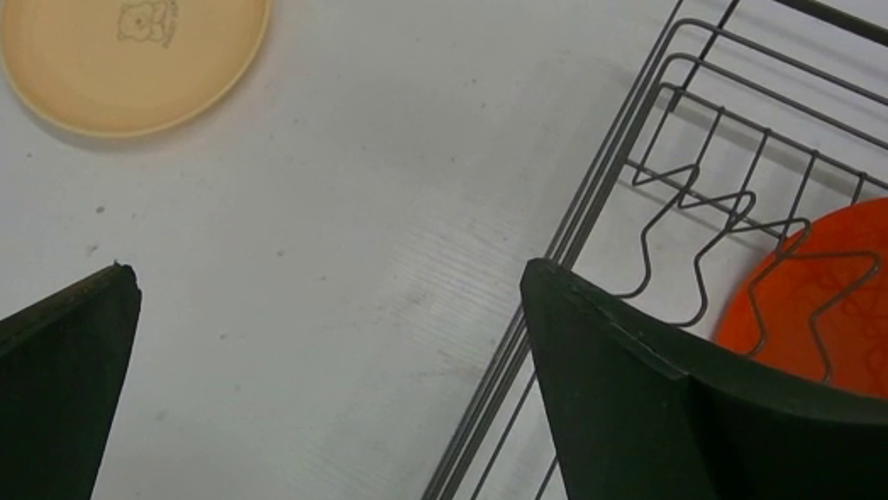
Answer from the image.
Operator: Which way should the yellow plate at <136, 11> be pushed to move it toward the nearest side edge of the photo, left or right?
Robot: left
Operator: If the rack at <753, 116> were shoved to the right across the picture, would it head toward the middle or the edge?
Robot: the edge
Operator: Which thirds line would the yellow plate at <136, 11> have to cross the centre of the frame to reach: right or left?
Robot: right
